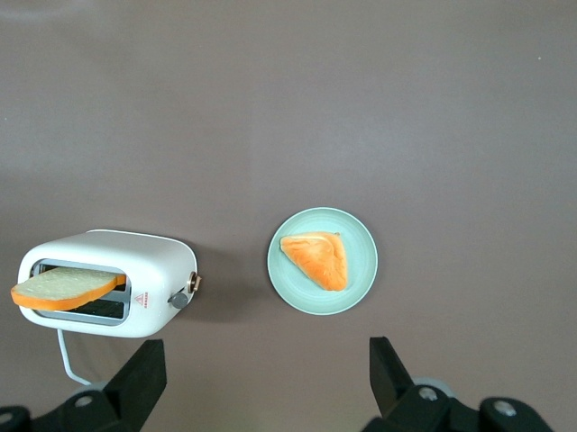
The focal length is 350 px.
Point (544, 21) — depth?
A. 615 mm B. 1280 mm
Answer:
A.
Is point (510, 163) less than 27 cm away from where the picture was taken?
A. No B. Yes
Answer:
A.
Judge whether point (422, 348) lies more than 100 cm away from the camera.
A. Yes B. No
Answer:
B.
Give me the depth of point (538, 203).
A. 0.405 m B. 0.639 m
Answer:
B.
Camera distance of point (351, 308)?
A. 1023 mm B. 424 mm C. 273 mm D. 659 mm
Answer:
D.
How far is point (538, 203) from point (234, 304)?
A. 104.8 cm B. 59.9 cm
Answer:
B.
